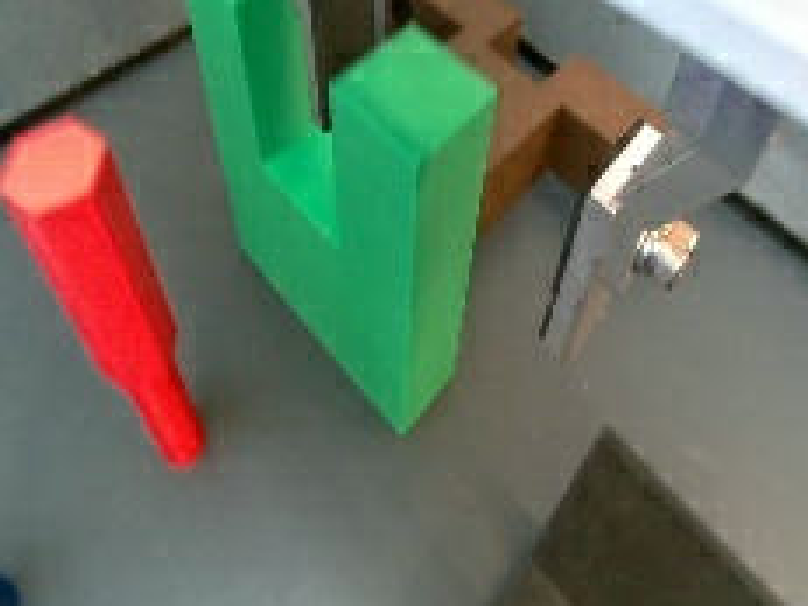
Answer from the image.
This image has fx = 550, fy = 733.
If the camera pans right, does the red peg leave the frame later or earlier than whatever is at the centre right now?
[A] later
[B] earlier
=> B
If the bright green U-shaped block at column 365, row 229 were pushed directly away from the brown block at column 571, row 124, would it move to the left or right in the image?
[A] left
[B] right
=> A
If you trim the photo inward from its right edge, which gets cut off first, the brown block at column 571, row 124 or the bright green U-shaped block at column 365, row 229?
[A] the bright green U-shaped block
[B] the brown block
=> B
